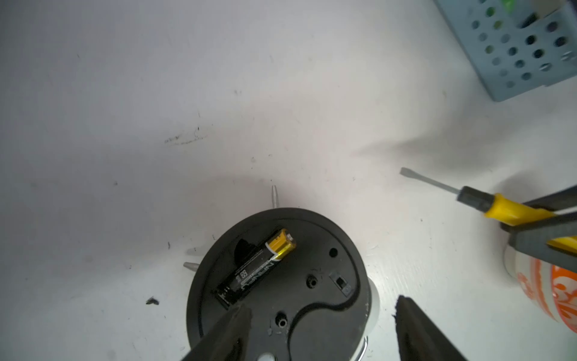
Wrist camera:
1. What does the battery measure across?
15 mm.
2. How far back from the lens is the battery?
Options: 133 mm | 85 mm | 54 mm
133 mm
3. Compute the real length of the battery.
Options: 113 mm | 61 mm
61 mm
